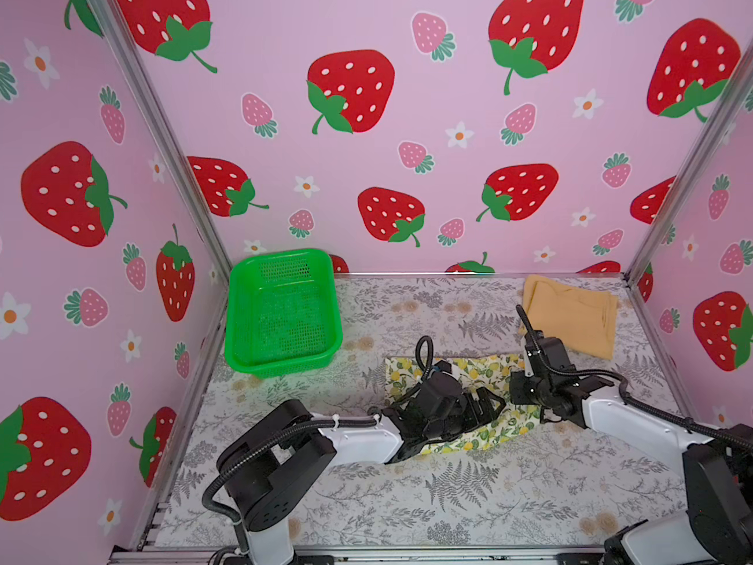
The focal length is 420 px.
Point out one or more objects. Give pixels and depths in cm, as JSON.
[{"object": "green plastic basket", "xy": [283, 318], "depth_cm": 113.8}]
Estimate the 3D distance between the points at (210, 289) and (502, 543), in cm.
96.9
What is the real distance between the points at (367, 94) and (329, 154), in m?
0.165
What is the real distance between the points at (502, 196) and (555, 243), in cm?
23.6
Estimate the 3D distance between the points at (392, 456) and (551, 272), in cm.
83.3
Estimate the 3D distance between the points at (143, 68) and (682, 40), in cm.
104.9
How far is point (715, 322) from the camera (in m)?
0.937
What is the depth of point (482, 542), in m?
0.796
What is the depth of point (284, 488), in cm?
46.6
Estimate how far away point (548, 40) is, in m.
0.816
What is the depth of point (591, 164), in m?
1.025
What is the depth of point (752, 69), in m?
0.822
